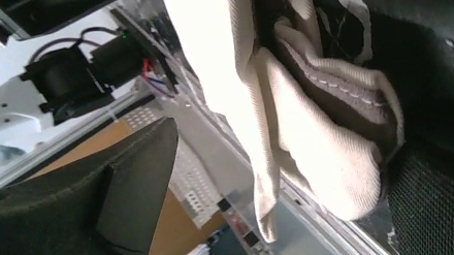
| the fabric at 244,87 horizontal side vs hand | Left. |
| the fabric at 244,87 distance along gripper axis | 7 mm. |
